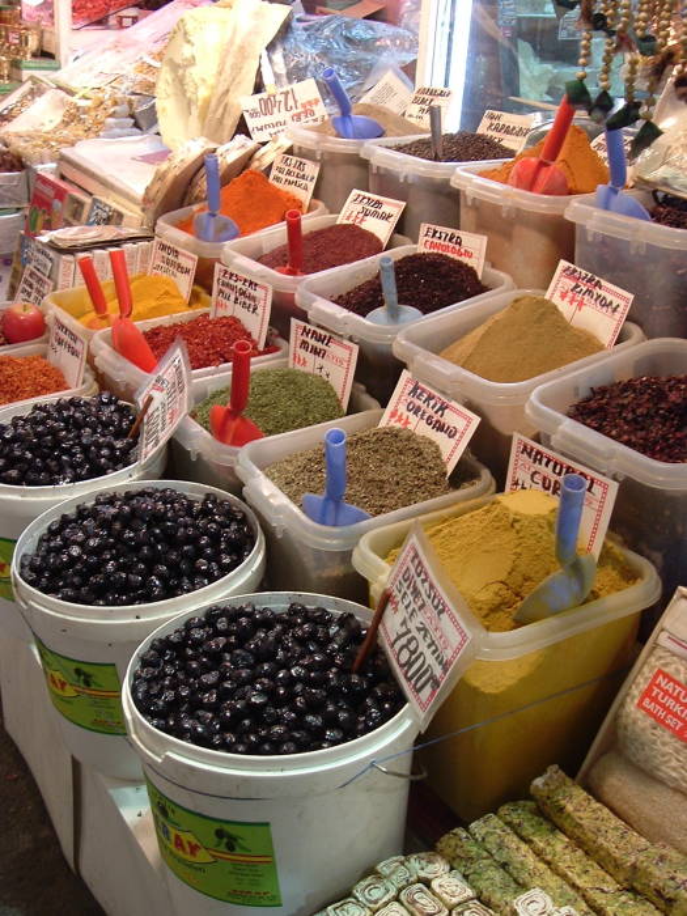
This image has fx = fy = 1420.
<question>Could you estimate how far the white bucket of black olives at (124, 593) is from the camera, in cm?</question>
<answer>145.5 centimeters</answer>
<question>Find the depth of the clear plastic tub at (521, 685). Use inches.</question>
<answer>51.4 inches</answer>
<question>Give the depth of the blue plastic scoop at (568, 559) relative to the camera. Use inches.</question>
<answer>50.3 inches</answer>
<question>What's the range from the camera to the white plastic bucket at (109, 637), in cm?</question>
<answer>142.3 centimeters</answer>
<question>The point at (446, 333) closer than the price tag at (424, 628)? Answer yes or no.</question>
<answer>no</answer>
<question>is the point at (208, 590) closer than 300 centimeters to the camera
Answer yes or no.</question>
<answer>yes</answer>
